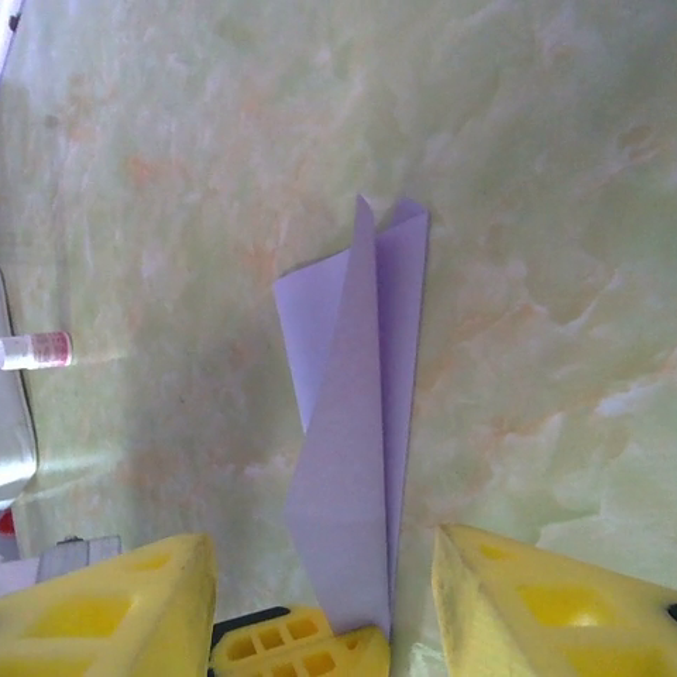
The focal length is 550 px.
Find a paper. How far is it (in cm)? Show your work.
Position in the image: (347, 309)
Edges: (319, 602), (357, 200)
Span in the image = √((357 - 319)² + (602 - 200)²) = 404 px
Actual span ≈ 16.0 cm
Distance from the camera = focal length · actual span / span in the image = 550 · 16.0 / 404 = 21.8 cm
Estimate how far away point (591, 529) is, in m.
0.15
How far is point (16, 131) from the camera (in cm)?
52.9
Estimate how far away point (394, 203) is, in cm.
19.5
